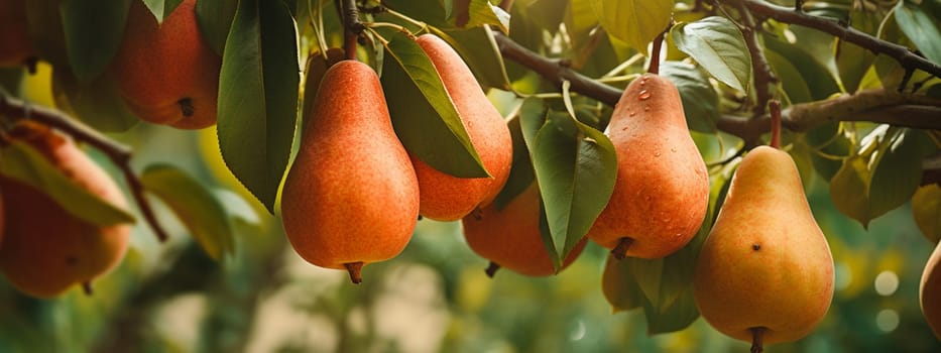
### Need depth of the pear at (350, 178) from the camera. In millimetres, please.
approx. 706 millimetres

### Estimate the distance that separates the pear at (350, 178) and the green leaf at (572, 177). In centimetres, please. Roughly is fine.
approx. 12 centimetres

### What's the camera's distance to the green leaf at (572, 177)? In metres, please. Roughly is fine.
approx. 0.76 metres

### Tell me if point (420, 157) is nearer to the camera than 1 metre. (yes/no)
yes

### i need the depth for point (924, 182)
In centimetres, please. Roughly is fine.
approx. 91 centimetres

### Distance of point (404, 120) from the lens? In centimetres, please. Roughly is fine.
approx. 76 centimetres

